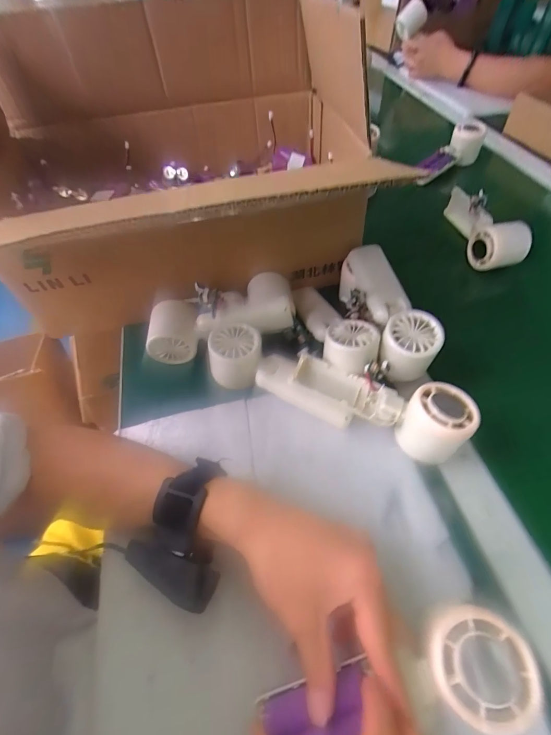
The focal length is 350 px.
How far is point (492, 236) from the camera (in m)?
0.481
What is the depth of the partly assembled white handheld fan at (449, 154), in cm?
65.8
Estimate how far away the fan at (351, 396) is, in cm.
33.4
